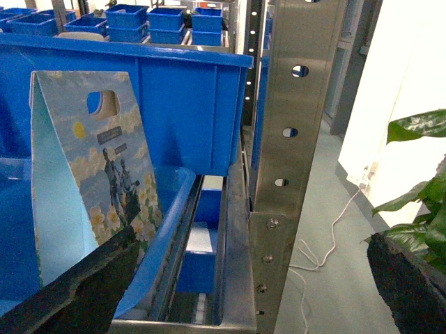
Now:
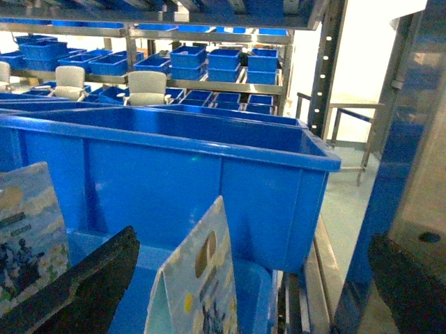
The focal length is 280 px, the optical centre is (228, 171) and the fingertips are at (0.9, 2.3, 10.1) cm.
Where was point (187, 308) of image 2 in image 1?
[78, 134]
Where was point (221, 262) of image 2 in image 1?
[130, 130]
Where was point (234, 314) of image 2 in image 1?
[153, 191]
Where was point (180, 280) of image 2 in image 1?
[64, 100]
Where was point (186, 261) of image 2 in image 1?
[72, 89]
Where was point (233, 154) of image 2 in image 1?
[148, 54]
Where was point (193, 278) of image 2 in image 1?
[85, 113]
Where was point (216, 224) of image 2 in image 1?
[118, 89]
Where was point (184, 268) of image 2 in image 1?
[69, 94]
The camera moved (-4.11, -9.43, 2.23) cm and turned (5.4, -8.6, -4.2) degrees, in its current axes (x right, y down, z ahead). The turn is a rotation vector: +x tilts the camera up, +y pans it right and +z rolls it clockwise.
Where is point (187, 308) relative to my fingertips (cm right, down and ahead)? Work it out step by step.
In image 1: (78, 134)
Lens distortion: small
With the camera's turn undone = (78, 134) rotated by (-5.4, 8.6, 4.2) degrees = (131, 154)
Parallax in y = 154 - 308 = -154 px
Pixels from centre = 154 - 171 = -17 px
Depth = (focal length * move down - pixels from centre * move ahead) / parallax = (280 * (-9.43) - (-17) * 2.23) / (-154) = (-2640.4 - (-37.91)) / (-154) = -2602.49 / (-154) = 16.9 cm
Right of the camera = (x - centre x) * depth / focal length = (187 - 228) * 16.9 / 280 = -2.5 cm
Down from the camera = (y - centre y) * depth / focal length = (308 - 171) * 16.9 / 280 = 8.3 cm
From the fingertips = (right, down, depth) - fingertips = (-2.5, 8.3, 16.9) - (0.9, 2.3, 10.1) = (-3.4, 6.0, 6.8) cm
Is that point where the fingertips would close? no
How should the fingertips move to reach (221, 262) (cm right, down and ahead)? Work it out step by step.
In image 1: (130, 130)
Lens distortion: small
With the camera's turn undone = (130, 130) rotated by (-5.4, 8.6, 4.2) degrees = (178, 153)
Parallax in y = 153 - 262 = -109 px
Pixels from centre = 153 - 171 = -18 px
Depth = (focal length * move down - pixels from centre * move ahead) / parallax = (280 * (-9.43) - (-18) * 2.23) / (-109) = (-2640.4 - (-40.14)) / (-109) = -2600.26 / (-109) = 23.9 cm
Right of the camera = (x - centre x) * depth / focal length = (221 - 228) * 23.9 / 280 = -0.6 cm
Down from the camera = (y - centre y) * depth / focal length = (262 - 171) * 23.9 / 280 = 7.8 cm
From the fingertips = (right, down, depth) - fingertips = (-0.6, 7.8, 23.9) - (0.9, 2.3, 10.1) = (-1.5, 5.5, 13.8) cm
Is that point where the fingertips would close? no
